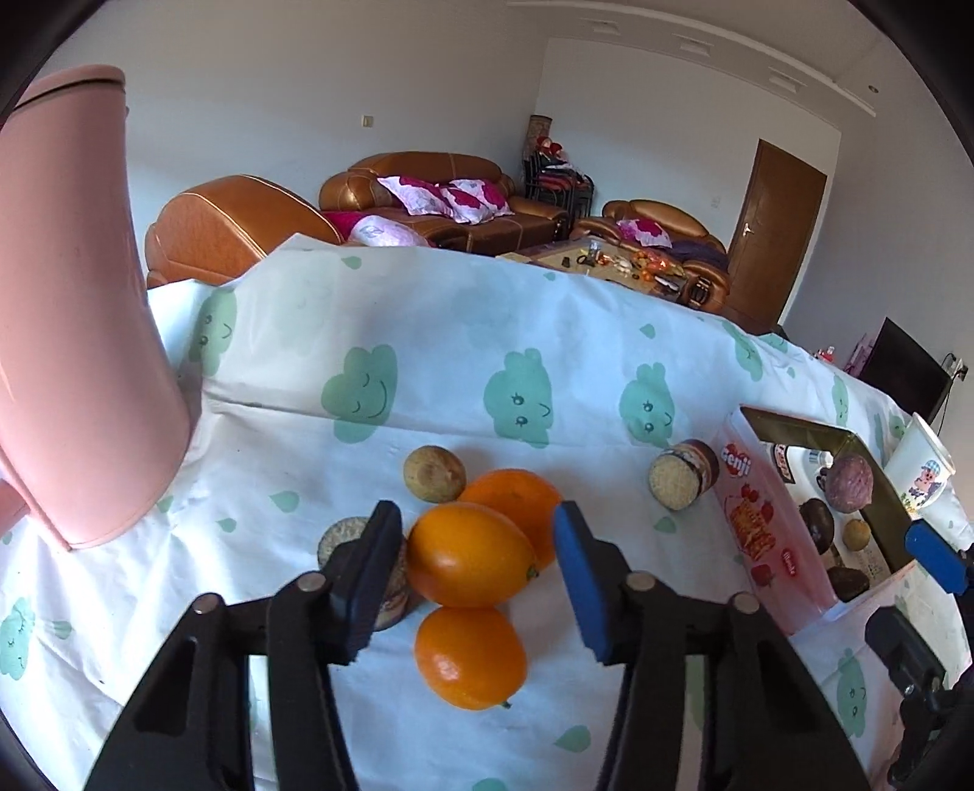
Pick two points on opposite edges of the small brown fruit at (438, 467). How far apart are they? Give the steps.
Physical size ≈ 2.5 cm
Edges: (419, 498), (450, 451)
Size in pixels = √((450 - 419)² + (498 - 451)²) = 56 px
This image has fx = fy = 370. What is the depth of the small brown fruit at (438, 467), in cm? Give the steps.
Depth = focal length × physical size / size in pixels = 370 × 2.5 / 56 = 16.5 cm
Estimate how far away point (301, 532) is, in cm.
14.2
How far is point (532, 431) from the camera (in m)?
0.219
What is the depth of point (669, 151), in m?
2.864
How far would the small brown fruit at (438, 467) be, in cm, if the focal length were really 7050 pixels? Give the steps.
Depth = focal length × physical size / size in pixels = 7050 × 2.5 / 56 = 314.7 cm
